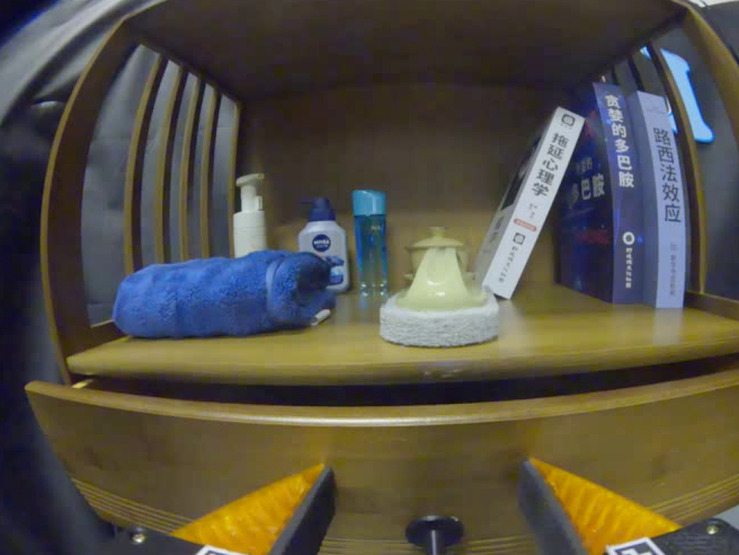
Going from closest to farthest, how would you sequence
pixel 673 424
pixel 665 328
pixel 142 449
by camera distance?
pixel 673 424, pixel 142 449, pixel 665 328

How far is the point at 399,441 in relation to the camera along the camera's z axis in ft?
0.413

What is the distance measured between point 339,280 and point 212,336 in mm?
228

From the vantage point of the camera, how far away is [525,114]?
49.0 cm

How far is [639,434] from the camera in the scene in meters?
0.113

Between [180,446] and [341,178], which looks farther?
[341,178]

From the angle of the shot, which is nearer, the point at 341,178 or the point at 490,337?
the point at 490,337

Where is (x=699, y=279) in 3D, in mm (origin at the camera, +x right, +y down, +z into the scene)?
(300, -14, 241)

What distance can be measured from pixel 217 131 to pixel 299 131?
0.127m

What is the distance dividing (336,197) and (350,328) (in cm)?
32.0

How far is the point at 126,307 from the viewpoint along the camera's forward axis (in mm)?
247

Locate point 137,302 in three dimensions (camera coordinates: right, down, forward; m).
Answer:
(-0.182, 0.014, 0.246)

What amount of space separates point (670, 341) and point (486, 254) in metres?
0.273

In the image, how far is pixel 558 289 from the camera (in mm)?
407

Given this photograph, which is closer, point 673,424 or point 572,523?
point 572,523

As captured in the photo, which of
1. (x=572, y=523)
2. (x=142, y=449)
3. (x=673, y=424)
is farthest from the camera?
(x=142, y=449)

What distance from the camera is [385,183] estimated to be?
0.519m

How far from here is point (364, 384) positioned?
17.5 centimetres

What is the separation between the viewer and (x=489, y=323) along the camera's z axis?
0.200m

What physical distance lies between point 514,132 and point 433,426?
52.7 cm

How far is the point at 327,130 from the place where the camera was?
52.3 cm

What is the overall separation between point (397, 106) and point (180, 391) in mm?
514

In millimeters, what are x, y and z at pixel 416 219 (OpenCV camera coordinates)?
(64, -96, 517)
